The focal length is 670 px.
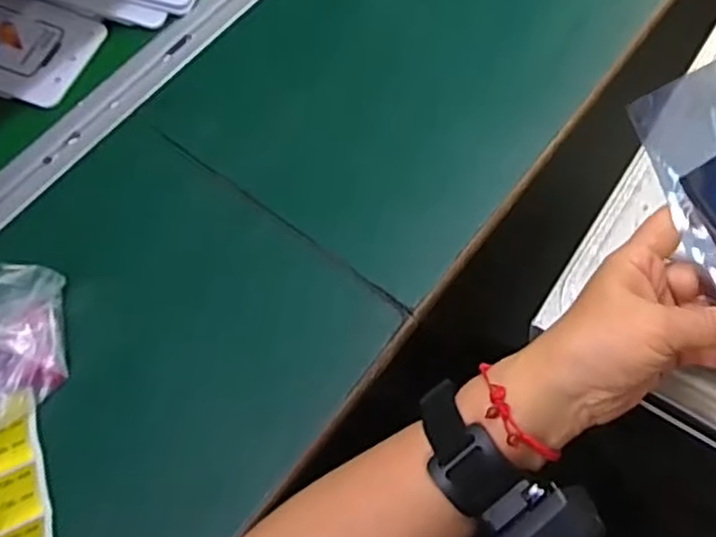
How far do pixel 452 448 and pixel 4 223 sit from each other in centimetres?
39.1

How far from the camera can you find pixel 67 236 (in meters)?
0.530

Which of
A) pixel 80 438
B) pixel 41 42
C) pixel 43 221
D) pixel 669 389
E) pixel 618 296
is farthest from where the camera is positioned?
pixel 41 42

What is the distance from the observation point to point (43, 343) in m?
0.489

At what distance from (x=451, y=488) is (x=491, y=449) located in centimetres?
2.7

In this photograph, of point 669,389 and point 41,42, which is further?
point 41,42

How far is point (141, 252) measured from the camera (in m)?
0.519

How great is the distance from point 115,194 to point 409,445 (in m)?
0.307

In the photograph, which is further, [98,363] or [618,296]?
[98,363]

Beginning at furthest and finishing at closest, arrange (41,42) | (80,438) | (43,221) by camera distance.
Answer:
(41,42), (43,221), (80,438)

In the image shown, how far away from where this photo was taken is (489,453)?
0.336 m

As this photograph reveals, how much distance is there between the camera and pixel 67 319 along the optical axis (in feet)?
1.665

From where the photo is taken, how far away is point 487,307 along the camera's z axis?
51.8 cm

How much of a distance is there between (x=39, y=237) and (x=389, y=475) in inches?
13.10

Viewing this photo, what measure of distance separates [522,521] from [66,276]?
353mm

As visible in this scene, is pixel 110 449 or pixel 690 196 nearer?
pixel 690 196

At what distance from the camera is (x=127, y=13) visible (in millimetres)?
606

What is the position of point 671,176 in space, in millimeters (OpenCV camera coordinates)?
(169, -49, 335)

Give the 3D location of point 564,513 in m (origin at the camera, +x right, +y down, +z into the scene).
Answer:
(0.104, 0.121, 0.328)

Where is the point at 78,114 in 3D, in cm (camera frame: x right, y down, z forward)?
(-21.6, -12.6, 58.5)

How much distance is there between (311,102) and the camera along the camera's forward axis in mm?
539

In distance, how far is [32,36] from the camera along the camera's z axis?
23.85 inches

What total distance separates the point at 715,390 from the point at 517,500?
17.9 centimetres
